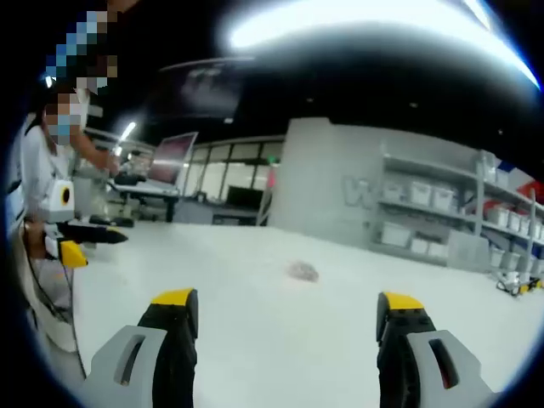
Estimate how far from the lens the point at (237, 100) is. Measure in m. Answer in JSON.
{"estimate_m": 0.58}
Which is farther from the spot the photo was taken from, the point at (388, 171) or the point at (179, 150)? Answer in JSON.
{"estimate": "point at (388, 171)"}
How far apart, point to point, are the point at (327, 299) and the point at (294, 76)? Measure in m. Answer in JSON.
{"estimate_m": 2.84}
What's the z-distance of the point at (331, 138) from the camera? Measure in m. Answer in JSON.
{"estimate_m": 2.79}
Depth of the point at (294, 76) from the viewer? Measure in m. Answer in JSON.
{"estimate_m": 2.15}
